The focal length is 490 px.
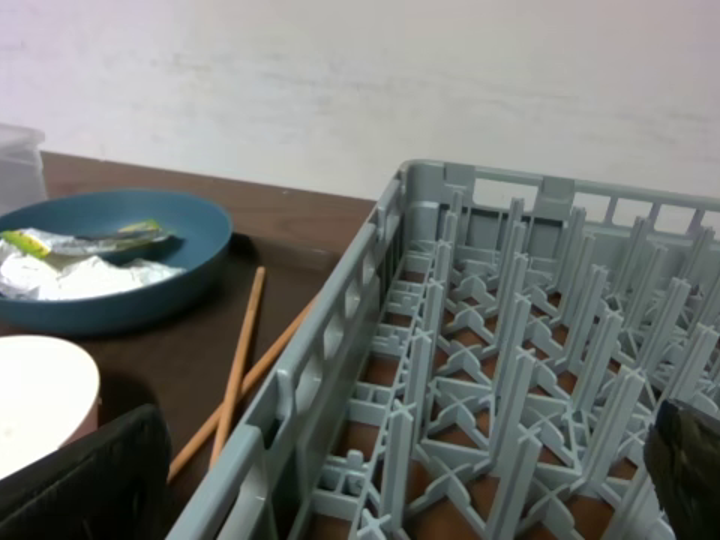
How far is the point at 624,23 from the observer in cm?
46.9

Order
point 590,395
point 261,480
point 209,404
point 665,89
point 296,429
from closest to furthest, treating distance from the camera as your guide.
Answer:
point 261,480 < point 296,429 < point 590,395 < point 209,404 < point 665,89

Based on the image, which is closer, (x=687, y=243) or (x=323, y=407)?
(x=323, y=407)

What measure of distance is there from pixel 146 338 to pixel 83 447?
32.3cm

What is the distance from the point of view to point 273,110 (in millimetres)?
619

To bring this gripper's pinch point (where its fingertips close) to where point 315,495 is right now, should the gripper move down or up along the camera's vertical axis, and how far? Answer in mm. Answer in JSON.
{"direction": "down", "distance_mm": 83}

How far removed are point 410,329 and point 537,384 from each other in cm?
10.2

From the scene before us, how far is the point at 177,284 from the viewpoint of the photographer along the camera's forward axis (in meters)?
0.369

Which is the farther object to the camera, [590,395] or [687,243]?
[687,243]

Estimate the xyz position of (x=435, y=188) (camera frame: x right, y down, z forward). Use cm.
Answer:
(7.6, -8.1, 47.9)

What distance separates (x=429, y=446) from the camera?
28.3 centimetres

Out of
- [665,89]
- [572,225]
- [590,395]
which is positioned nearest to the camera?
[590,395]

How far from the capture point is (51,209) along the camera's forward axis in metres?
0.469

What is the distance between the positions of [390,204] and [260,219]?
9.08 inches

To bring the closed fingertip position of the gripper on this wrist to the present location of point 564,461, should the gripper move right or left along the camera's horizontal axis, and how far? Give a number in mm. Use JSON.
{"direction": "right", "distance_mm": 113}

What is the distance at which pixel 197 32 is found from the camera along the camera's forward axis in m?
0.601

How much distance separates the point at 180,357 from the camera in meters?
0.363

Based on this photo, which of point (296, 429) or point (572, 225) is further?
point (572, 225)

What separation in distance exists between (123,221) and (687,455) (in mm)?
515

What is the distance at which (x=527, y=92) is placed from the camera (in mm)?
524

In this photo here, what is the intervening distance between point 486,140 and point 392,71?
135 millimetres

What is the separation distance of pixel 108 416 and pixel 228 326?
0.354 feet

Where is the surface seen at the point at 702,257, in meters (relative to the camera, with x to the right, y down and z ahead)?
(0.308, -0.011, 0.411)

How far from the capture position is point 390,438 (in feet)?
0.714

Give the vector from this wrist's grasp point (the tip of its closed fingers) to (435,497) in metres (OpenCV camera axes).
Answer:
(0.033, 0.086, 0.160)

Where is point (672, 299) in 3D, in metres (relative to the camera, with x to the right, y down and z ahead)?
(0.212, 0.020, 0.312)

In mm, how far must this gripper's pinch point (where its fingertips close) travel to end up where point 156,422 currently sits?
48
